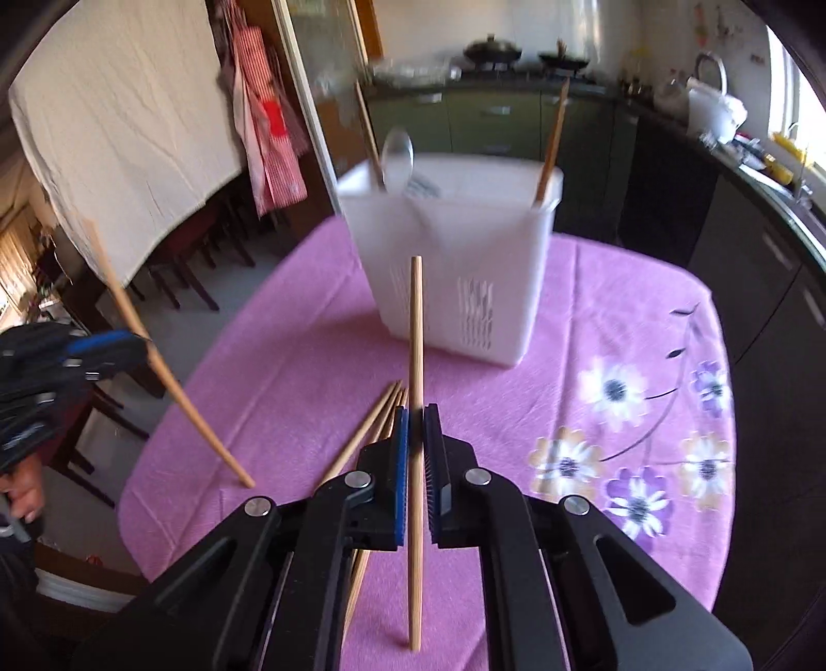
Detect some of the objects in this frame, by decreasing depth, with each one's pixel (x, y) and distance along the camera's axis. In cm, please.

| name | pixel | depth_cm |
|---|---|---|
| wooden chair | [174, 252] | 123.3 |
| red striped apron | [277, 181] | 100.9 |
| white plastic basket | [482, 243] | 17.3 |

